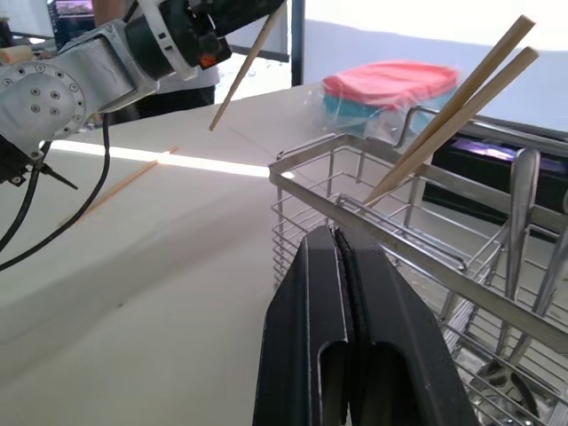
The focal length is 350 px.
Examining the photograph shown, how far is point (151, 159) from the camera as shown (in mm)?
578

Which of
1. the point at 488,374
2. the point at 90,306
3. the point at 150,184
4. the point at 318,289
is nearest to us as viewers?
the point at 318,289

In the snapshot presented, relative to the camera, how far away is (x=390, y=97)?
2.019 ft

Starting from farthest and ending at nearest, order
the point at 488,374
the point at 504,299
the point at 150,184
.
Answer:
the point at 150,184 > the point at 488,374 > the point at 504,299

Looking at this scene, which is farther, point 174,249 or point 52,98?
point 174,249

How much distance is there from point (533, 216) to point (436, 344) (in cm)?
16.8

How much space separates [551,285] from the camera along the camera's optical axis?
0.633ft

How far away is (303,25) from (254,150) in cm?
60.0

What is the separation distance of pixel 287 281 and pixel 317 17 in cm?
105.1

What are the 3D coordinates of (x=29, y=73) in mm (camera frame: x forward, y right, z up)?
(244, -179, 100)

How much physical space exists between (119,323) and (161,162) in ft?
1.041

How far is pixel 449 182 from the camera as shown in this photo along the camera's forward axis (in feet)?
0.769

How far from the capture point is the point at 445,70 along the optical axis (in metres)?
0.737

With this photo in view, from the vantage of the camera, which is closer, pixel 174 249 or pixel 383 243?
pixel 383 243

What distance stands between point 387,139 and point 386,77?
182 millimetres

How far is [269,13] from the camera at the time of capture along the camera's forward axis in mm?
267

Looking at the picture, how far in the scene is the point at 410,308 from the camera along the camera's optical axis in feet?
0.214

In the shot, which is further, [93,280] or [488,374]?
[93,280]

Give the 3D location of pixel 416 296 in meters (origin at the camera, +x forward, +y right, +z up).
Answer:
(0.068, 0.026, -0.016)

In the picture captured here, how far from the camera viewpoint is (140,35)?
26.1cm

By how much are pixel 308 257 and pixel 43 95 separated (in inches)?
10.37

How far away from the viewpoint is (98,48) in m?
0.256

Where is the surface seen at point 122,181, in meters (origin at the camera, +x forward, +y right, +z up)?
(0.514, -0.234, 0.047)
